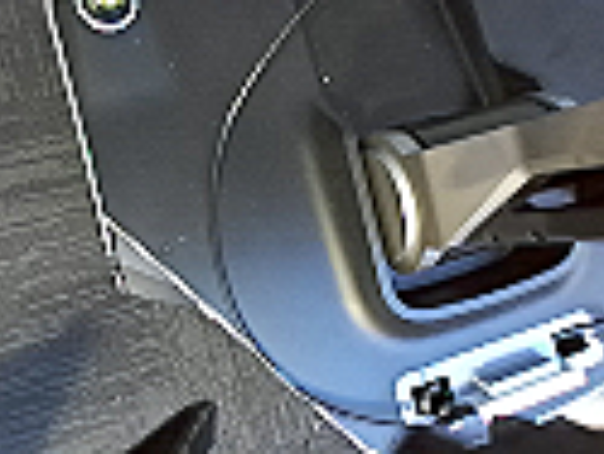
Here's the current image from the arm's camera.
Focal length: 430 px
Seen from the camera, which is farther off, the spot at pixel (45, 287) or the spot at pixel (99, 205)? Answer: The spot at pixel (45, 287), I'd say.
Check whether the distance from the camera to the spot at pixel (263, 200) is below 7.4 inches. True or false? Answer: False
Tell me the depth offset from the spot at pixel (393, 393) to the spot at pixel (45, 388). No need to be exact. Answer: By about 8 inches.
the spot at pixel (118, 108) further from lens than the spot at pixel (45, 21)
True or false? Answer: False
